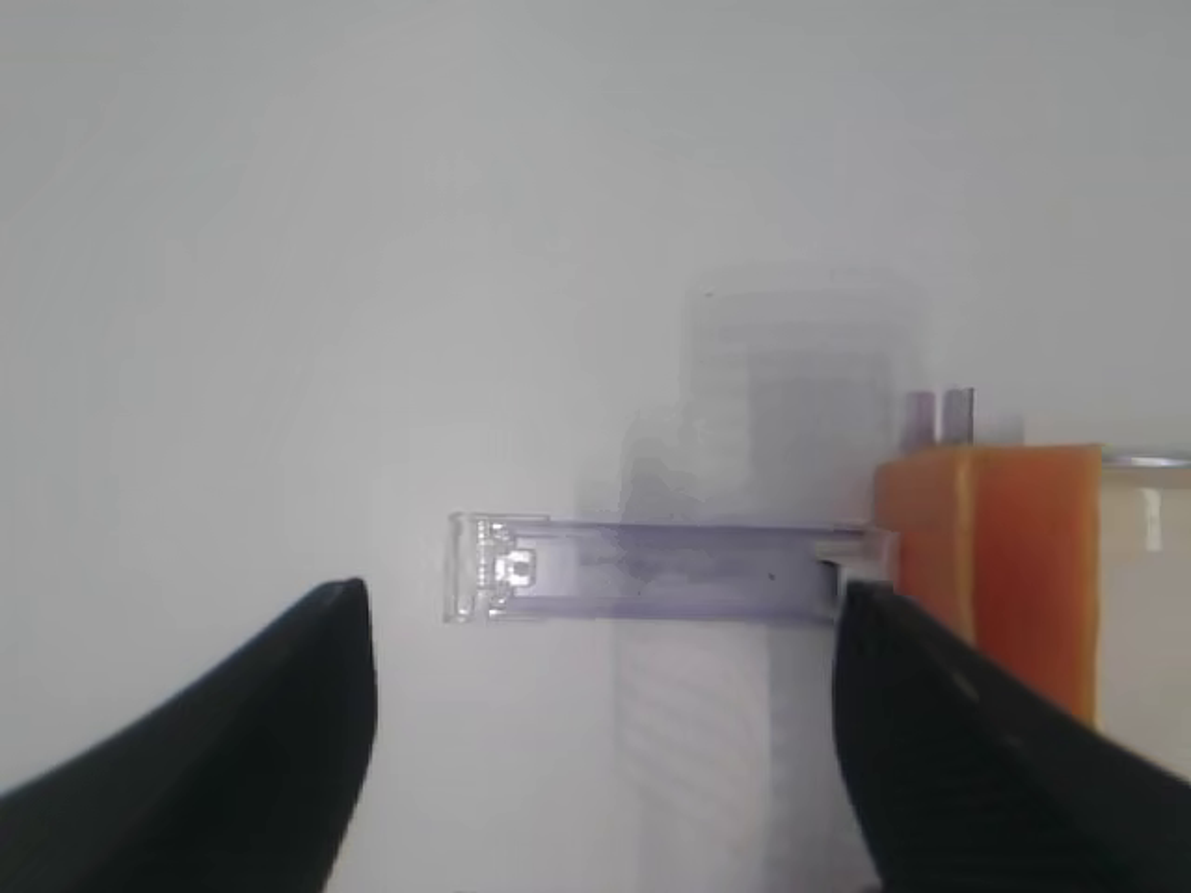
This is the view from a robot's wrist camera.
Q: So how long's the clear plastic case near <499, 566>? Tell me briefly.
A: Best guess, 6.0 inches.
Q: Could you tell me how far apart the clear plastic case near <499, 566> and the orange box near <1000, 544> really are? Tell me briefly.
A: 6.6 inches
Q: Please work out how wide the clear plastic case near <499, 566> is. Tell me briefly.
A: The clear plastic case near <499, 566>: about 1.3 inches.
